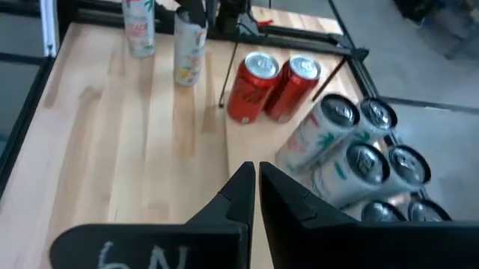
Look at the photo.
The red can located at [258, 70] is approximately 0.06 m in width.
The estimated length of the red can located at [258, 70] is 0.13 m.
Out of the red can located at [258, 70] and the slim can located at [352, 175], the one further from the camera is the red can.
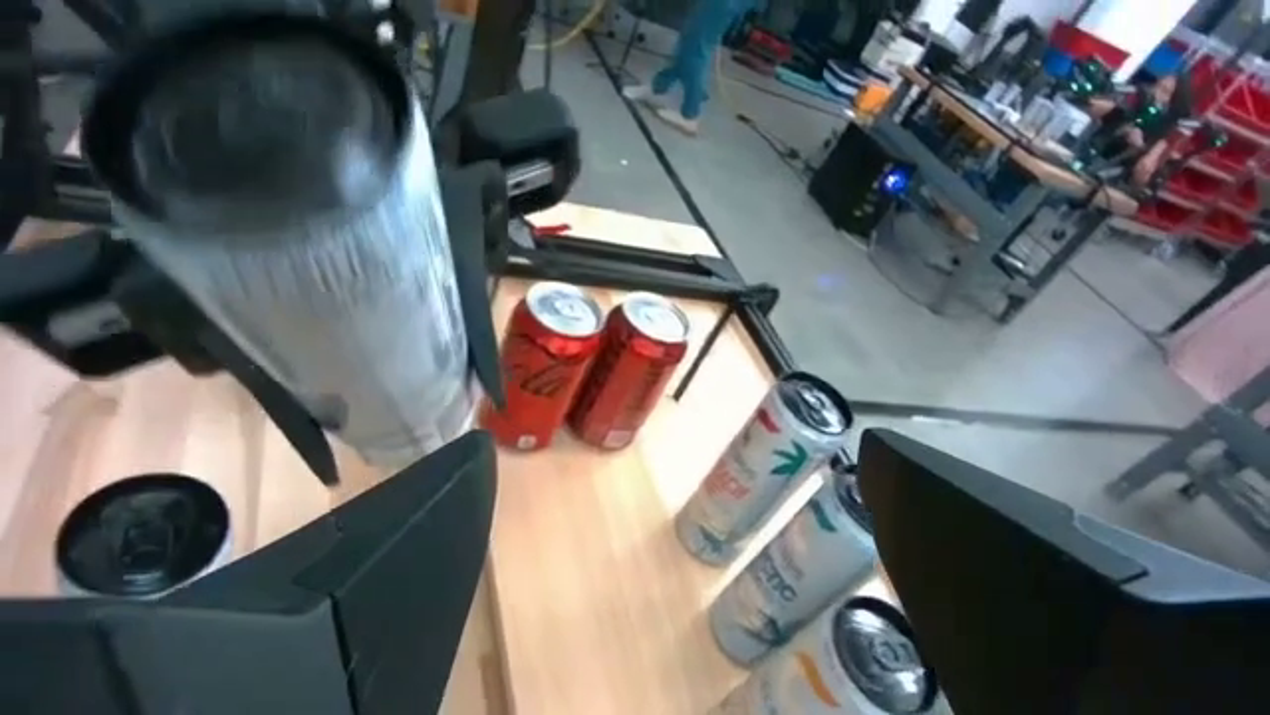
The white canned beverage located at [790, 437] is approximately 0.05 m in width.
Out of the red cola can located at [645, 326] and the white canned beverage located at [790, 437], the one further from the camera is the red cola can.
